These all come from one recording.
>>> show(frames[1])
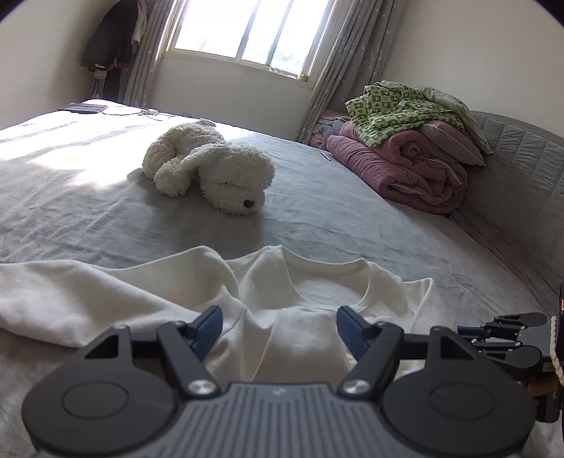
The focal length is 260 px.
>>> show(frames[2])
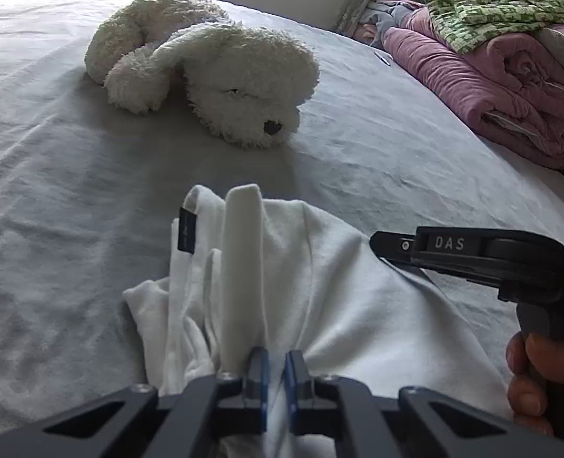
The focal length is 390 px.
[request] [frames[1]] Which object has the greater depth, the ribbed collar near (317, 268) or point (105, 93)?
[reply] point (105, 93)
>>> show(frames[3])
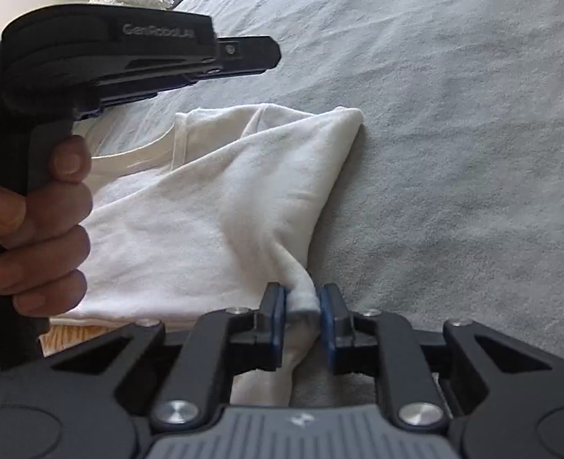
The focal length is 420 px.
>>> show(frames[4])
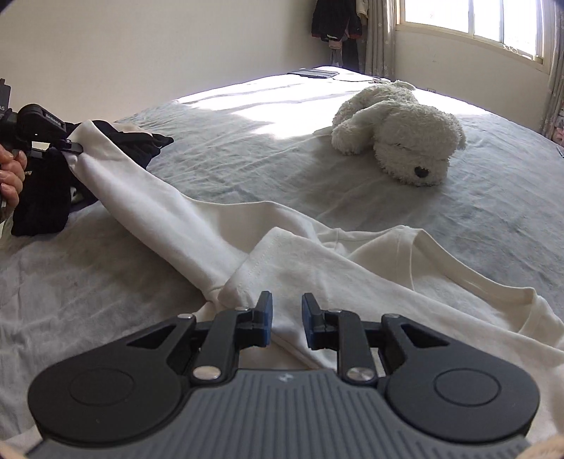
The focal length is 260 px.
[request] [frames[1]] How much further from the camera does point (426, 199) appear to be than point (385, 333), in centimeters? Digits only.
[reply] 89.5
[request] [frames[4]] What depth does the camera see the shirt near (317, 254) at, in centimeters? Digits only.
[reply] 18.7
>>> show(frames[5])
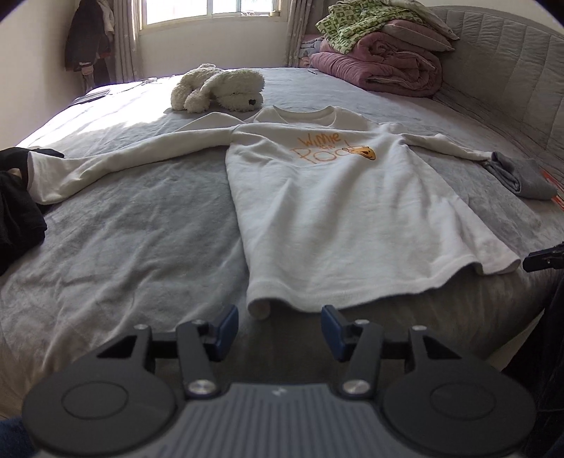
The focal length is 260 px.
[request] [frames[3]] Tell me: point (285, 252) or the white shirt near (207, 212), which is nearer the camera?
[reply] point (285, 252)
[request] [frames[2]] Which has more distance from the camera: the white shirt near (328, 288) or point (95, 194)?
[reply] point (95, 194)
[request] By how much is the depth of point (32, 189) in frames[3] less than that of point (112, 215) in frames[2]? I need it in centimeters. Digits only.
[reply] 8.7
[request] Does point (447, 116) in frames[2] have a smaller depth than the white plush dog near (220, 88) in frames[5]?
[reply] No
